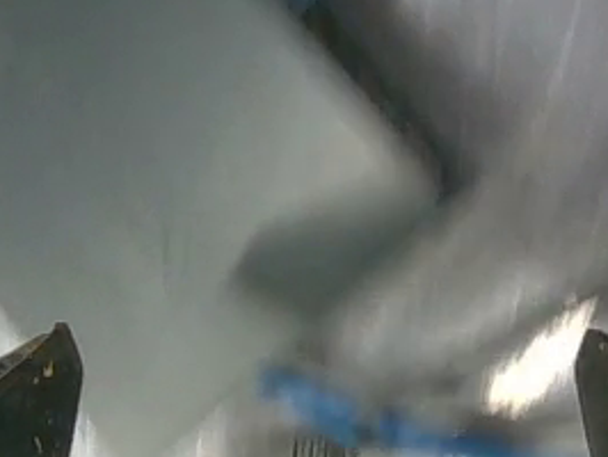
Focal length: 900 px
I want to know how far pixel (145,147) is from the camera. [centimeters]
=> 18.1
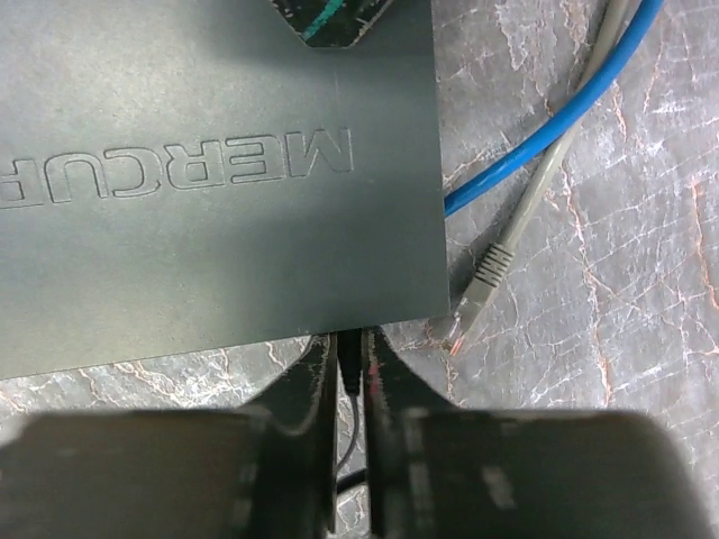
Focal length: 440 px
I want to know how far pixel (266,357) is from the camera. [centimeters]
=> 16.2
